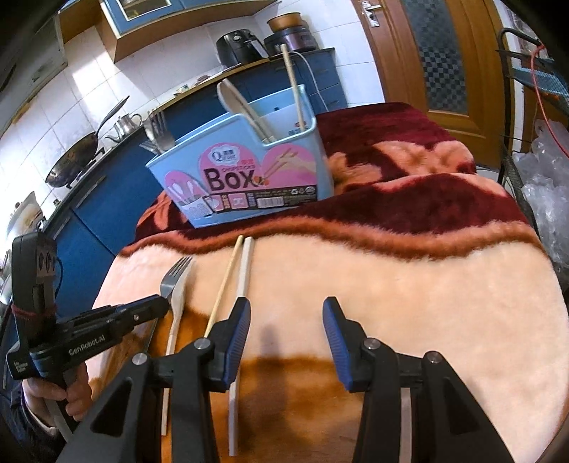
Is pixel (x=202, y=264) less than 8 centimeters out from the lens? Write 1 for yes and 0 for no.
0
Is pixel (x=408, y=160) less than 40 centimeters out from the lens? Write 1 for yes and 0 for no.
1
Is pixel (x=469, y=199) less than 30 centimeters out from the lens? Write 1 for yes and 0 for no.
1
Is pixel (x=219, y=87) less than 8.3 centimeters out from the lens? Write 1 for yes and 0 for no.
0
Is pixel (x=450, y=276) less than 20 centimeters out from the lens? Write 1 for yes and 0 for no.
1
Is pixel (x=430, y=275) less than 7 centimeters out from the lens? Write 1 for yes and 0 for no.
0
